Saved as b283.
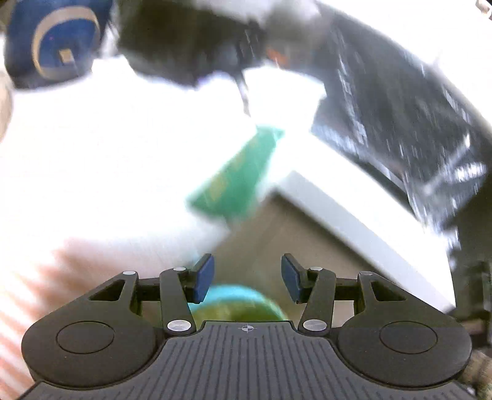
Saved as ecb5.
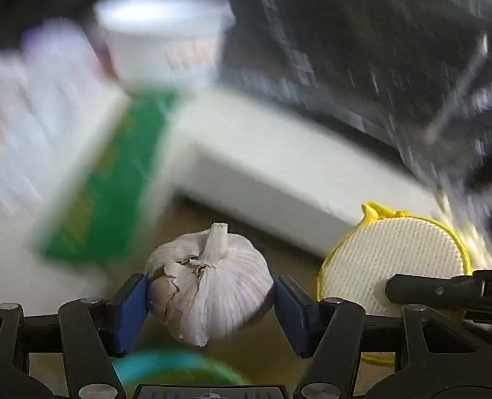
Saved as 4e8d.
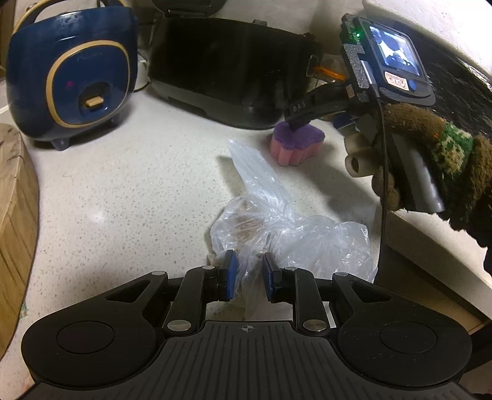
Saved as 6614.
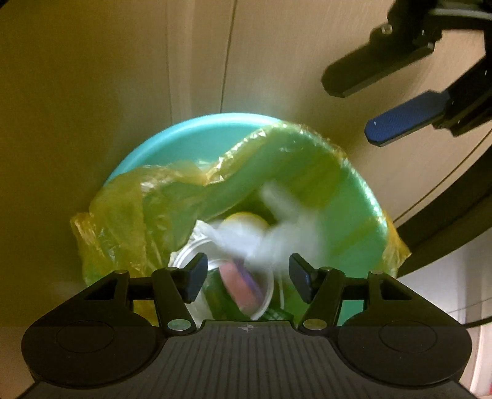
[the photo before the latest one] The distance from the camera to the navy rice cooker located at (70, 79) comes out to 6.7 inches.
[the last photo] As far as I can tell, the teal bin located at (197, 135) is 9.9 inches from the camera.
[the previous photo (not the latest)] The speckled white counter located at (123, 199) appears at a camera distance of 8.0 inches.
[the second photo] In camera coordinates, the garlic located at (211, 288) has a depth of 5.4 inches.
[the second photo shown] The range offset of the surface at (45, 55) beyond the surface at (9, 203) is 1.6 inches.
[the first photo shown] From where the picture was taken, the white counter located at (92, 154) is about 7.7 inches away.
